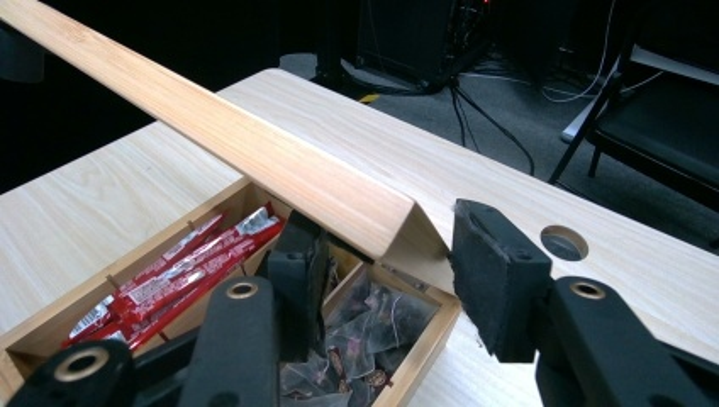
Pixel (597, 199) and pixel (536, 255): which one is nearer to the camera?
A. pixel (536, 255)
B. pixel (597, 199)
A

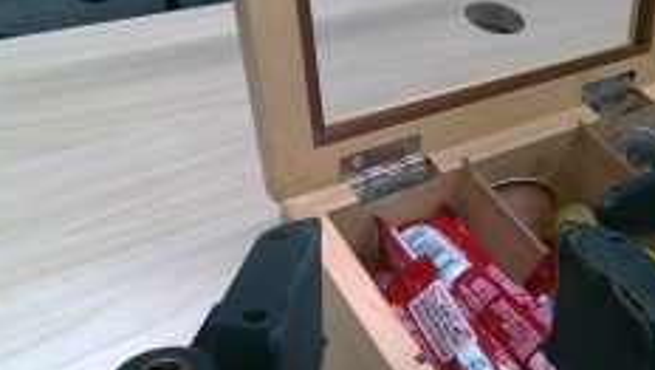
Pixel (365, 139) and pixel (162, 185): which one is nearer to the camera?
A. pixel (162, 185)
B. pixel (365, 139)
B

